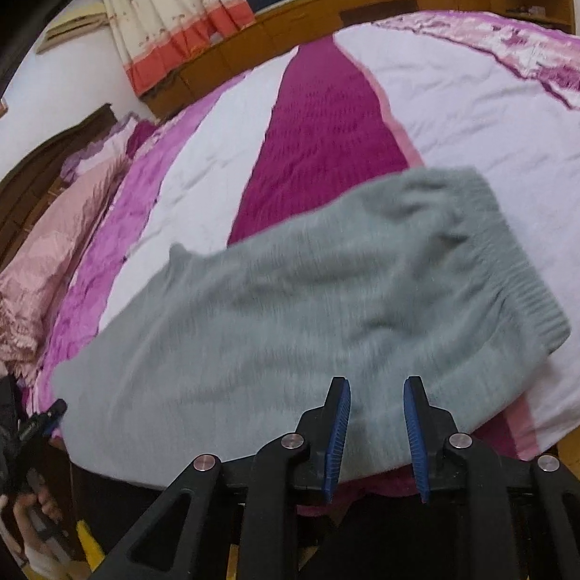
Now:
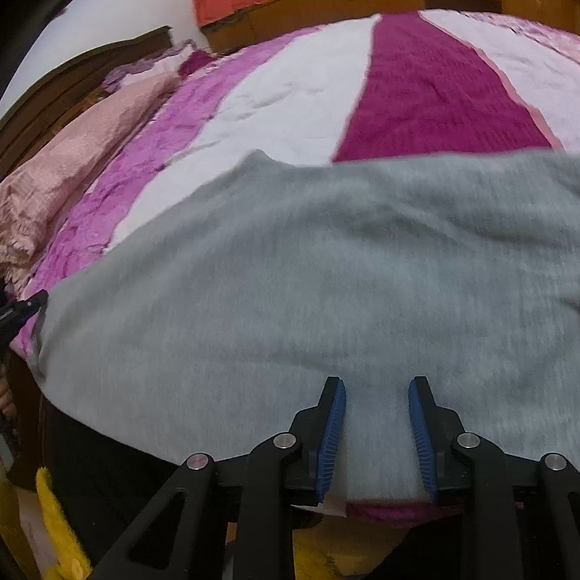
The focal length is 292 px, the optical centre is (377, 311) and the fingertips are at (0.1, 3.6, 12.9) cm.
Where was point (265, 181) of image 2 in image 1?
[186, 272]
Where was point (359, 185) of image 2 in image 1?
[235, 265]
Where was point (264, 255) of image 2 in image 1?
[189, 331]
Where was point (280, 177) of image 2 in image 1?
[193, 267]
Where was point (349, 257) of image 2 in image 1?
[233, 322]
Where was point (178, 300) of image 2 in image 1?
[145, 371]
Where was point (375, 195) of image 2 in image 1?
[242, 272]
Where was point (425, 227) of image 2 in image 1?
[272, 289]
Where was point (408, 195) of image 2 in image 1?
[258, 268]
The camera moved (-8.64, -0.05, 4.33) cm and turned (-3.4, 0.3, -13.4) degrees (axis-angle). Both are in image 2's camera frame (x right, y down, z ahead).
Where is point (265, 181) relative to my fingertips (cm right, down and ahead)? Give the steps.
In image 1: (186, 272)
Lens distortion: too large to triangulate
Estimated depth ≈ 17.2 cm
Right of the camera ≈ -7.5 cm
Down from the camera ≈ -8.7 cm
Offset = (right, down, depth) − fingertips = (-7.5, -8.7, 17.2) − (0.1, 3.6, 12.9) = (-7.6, -12.3, 4.3) cm
Between the fingers? no
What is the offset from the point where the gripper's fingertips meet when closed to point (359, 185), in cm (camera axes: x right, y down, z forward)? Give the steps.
In image 1: (235, 265)
Lens distortion: too large to triangulate
Estimated depth ≈ 15.0 cm
Right of the camera ≈ -0.9 cm
Down from the camera ≈ -6.9 cm
Offset = (right, down, depth) − fingertips = (-0.9, -6.9, 15.0) − (0.1, 3.6, 12.9) = (-1.0, -10.5, 2.1) cm
Between the fingers? no
